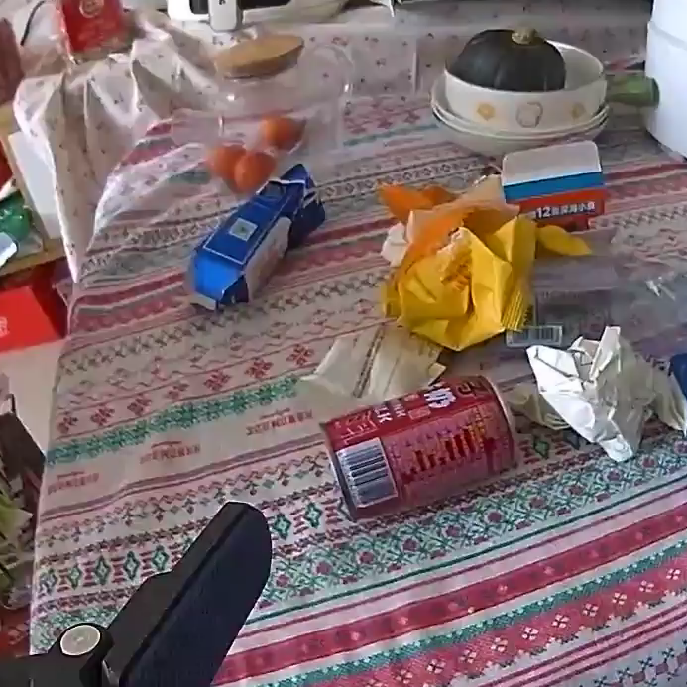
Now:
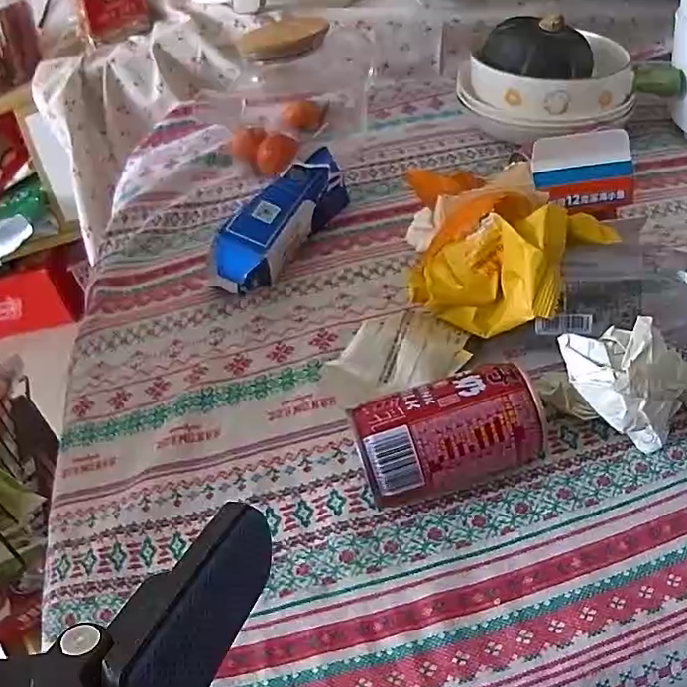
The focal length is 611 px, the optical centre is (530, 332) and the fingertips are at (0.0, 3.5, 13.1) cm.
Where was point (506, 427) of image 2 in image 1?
[475, 439]
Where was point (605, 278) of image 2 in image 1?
[574, 289]
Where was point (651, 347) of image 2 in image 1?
[619, 357]
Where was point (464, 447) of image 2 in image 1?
[435, 459]
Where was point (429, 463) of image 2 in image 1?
[402, 475]
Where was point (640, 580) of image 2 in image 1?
[613, 587]
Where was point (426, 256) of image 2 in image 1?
[399, 270]
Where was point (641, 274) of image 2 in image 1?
[611, 284]
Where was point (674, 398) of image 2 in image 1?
[644, 406]
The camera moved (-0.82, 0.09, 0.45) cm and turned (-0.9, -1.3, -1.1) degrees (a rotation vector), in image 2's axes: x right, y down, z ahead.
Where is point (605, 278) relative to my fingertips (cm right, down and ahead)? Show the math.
Match in image 1: (574, 289)
Lens distortion: small
Without the rotation = (574, 289) rotated by (0.9, 1.3, 1.1) degrees = (589, 280)
Parallax in x = 589 - 605 = -16 px
Pixels from centre = 589 - 530 = 59 px
Depth = (focal length * move right - pixels from centre * move ahead) / parallax = (611 * (-0.82) - 59 * 0.45) / (-16) = (-501.02 - 26.55) / (-16) = -527.57 / (-16) = 33.0 cm
Right of the camera = (x - centre x) * depth / focal length = (605 - 530) * 33.0 / 611 = 4.1 cm
Down from the camera = (y - centre y) * depth / focal length = (278 - 332) * 33.0 / 611 = -2.9 cm
From the fingertips = (right, down, depth) - fingertips = (4.1, -2.9, 33.0) - (0.0, 3.5, 13.1) = (4.1, -6.4, 19.9) cm
Is that point where the fingertips would close? no
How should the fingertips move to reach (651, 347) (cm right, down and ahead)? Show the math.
Match in image 1: (619, 357)
Lens distortion: too large to triangulate
Depth by eye ≈ 25.8 cm
Right of the camera = (x - centre x) * depth / focal length = (651 - 530) * 25.8 / 611 = 5.1 cm
Down from the camera = (y - centre y) * depth / focal length = (347 - 332) * 25.8 / 611 = 0.6 cm
From the fingertips = (right, down, depth) - fingertips = (5.1, 0.6, 25.8) - (0.0, 3.5, 13.1) = (5.1, -2.9, 12.7) cm
Is that point where the fingertips would close? no
